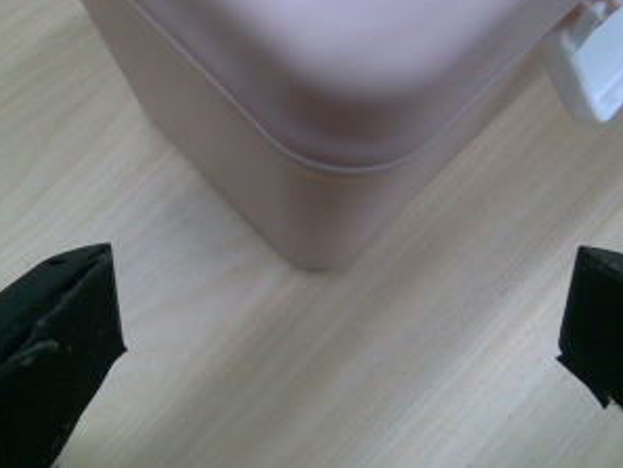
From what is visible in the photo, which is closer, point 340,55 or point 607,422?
point 340,55

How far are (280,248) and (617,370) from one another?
15.2 centimetres

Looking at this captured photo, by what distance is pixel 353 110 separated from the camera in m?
0.089

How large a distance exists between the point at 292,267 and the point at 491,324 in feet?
0.329

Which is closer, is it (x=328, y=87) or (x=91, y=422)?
(x=328, y=87)

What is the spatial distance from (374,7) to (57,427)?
91mm

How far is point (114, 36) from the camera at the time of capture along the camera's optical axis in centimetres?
16.5

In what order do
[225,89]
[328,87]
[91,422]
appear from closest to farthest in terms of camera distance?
[328,87] → [225,89] → [91,422]

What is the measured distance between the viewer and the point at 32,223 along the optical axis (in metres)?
0.227

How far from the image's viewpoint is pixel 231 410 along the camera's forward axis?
0.205 m

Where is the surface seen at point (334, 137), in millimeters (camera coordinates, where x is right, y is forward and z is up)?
(5, 95, 20)

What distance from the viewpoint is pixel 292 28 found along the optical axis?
0.283 feet

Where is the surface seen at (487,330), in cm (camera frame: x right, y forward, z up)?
(8.5, 22.1, -4.7)

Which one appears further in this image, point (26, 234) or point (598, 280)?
point (26, 234)

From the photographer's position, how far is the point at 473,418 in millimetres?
209

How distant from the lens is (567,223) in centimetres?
23.9

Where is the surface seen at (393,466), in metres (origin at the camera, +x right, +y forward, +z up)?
(0.036, 0.201, -0.103)

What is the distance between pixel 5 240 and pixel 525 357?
0.262 m

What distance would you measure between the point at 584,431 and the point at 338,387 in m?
0.114

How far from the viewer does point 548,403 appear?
0.696 ft

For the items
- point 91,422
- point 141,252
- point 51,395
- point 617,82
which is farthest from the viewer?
point 141,252

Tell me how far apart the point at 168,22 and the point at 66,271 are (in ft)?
0.223

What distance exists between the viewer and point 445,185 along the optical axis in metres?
0.242
